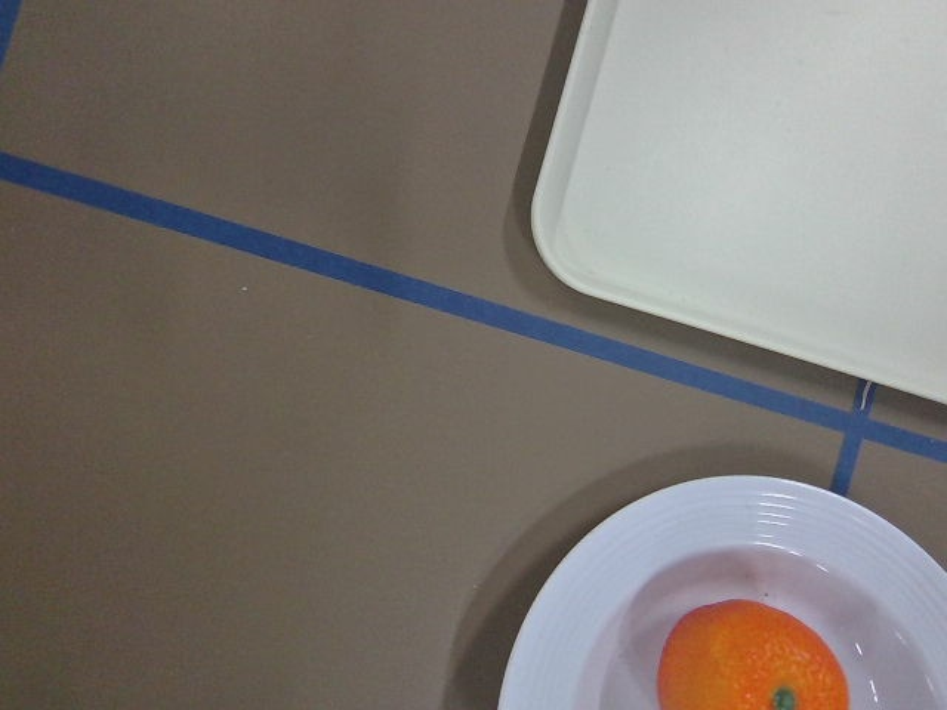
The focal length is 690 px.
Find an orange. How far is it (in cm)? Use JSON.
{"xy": [737, 654], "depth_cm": 26.9}
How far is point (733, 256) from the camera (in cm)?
31.3
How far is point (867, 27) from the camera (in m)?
0.32
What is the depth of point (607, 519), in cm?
28.4
